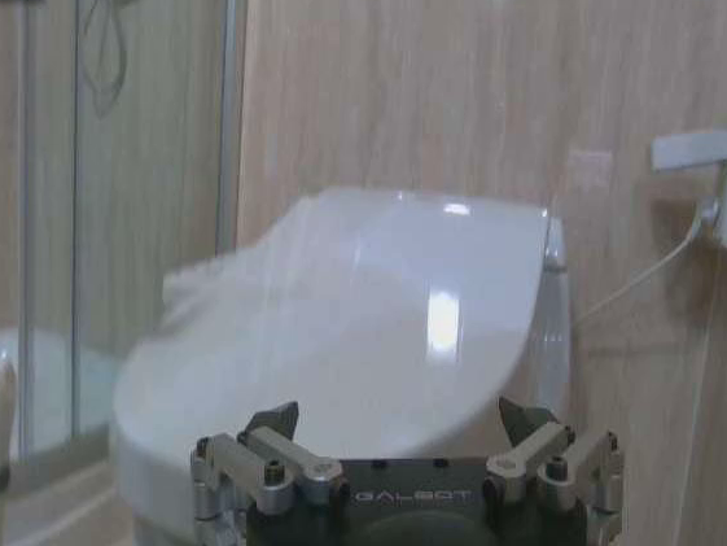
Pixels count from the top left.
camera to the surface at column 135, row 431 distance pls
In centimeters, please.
approximately 28.1 centimeters
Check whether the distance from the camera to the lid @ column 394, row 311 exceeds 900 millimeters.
no
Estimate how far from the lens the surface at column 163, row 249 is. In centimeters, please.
approximately 94.4 centimeters
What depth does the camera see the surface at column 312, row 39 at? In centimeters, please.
approximately 92.8 centimeters
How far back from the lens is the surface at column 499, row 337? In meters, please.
approximately 0.344 meters
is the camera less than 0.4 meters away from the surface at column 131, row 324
no
